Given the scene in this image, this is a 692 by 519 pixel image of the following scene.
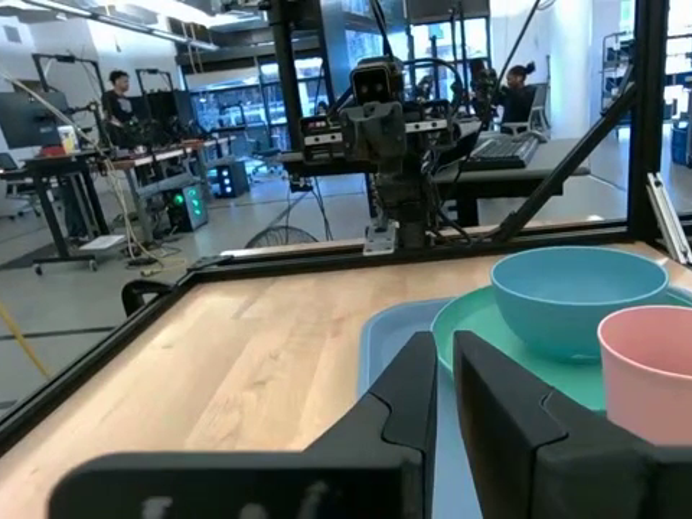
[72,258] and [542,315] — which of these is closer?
[542,315]

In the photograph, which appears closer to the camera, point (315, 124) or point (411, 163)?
point (315, 124)

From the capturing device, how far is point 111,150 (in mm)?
3970

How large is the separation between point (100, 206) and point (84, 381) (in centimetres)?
414.1

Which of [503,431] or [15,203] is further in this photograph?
[15,203]

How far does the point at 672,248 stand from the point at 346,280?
1.510 ft

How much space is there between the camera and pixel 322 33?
1094 millimetres

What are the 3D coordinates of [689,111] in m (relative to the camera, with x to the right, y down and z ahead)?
(2.999, -1.296, 3.761)

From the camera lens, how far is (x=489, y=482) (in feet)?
0.249

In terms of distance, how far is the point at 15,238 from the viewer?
190.81 inches

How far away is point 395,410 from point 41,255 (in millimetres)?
4811

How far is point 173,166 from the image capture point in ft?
15.691

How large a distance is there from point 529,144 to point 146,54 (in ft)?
15.699

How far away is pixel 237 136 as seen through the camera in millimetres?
5019

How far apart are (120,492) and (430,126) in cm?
54.3

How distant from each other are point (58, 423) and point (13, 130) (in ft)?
13.140

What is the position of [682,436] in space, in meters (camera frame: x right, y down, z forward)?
(0.163, 0.086, 0.207)

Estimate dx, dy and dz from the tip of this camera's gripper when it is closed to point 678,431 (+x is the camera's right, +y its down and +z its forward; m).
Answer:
(0.139, 0.064, 0.100)

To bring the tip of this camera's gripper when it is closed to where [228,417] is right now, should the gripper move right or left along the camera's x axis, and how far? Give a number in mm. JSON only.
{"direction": "left", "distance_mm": 126}

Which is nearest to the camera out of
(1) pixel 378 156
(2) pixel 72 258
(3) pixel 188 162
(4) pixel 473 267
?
(1) pixel 378 156

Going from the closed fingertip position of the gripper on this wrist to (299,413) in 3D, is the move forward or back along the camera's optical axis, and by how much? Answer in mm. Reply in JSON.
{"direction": "forward", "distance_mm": 305}

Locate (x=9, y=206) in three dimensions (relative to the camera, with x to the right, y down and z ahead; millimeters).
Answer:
(-3471, -545, 5206)

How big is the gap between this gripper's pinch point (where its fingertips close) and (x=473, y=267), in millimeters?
590

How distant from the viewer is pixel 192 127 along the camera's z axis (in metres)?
4.916

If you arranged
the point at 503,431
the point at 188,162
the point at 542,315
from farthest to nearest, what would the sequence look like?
the point at 188,162 > the point at 542,315 > the point at 503,431

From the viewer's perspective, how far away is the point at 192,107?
16.070 ft

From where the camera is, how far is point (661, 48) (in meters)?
0.581
